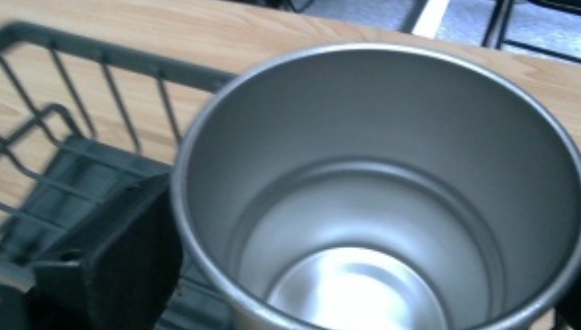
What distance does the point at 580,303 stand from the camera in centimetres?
7.3

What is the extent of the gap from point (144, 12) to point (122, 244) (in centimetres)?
38.3

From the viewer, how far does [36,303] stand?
0.204 feet

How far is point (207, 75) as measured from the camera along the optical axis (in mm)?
157

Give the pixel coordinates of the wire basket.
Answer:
[14, 140]

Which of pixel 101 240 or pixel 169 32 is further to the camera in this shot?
pixel 169 32

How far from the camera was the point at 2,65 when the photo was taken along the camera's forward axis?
0.179m

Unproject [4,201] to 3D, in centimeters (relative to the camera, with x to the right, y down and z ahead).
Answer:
(-16.4, 2.1, 25.2)

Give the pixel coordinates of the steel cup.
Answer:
(379, 228)

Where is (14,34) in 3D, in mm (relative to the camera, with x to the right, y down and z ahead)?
(-113, -53, 181)

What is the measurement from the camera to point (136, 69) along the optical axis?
0.169m

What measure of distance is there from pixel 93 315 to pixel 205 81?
0.110 metres

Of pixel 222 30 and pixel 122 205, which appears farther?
pixel 222 30

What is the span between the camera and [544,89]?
0.988 feet

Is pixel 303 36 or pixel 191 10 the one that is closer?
pixel 303 36

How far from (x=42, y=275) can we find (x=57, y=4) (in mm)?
436

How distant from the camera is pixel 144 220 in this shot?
0.245 ft

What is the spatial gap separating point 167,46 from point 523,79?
281 millimetres

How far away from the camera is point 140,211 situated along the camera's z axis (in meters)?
0.074
